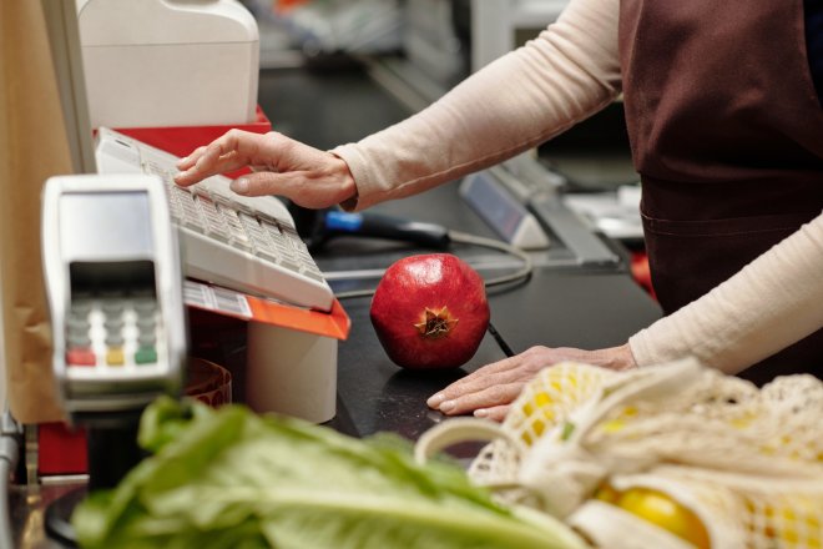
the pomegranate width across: 0.10 meters
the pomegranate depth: 1.66 meters
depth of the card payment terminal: 1.26 meters
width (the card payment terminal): 0.09 meters
